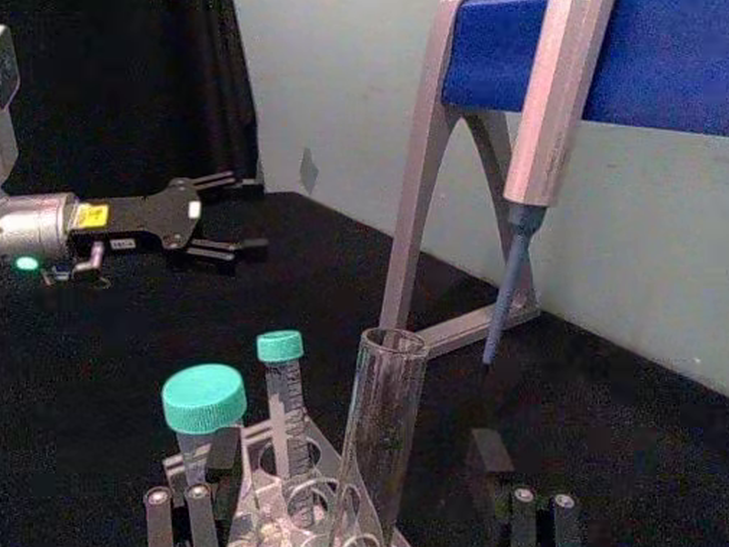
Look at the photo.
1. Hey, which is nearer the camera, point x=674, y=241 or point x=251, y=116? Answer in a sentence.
That would be point x=674, y=241.
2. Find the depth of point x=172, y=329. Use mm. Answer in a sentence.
That's 547 mm.
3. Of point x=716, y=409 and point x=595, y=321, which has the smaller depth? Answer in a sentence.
That's point x=716, y=409.
